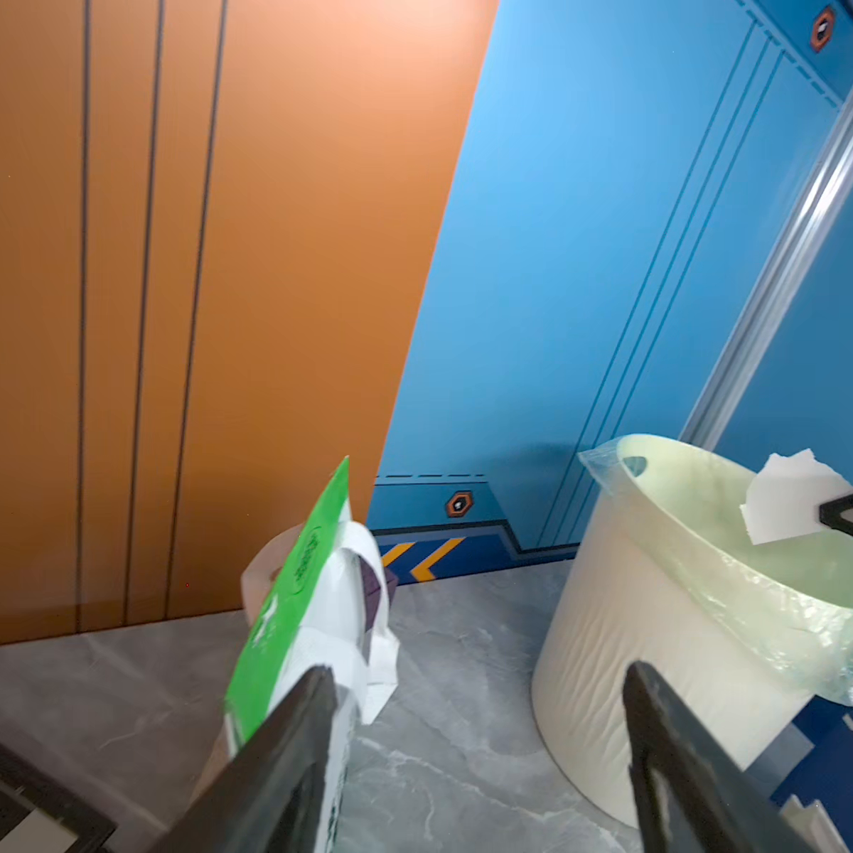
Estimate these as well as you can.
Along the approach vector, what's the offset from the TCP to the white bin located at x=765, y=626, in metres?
0.187
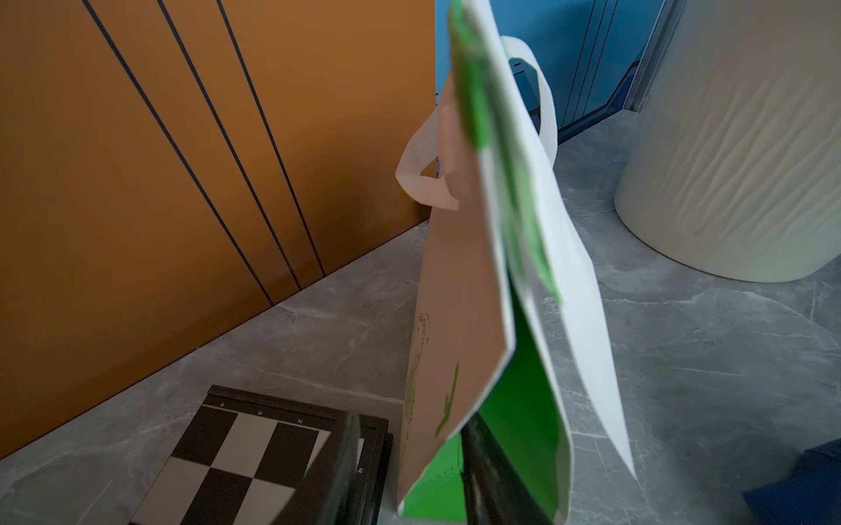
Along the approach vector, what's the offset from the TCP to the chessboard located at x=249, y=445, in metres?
0.075
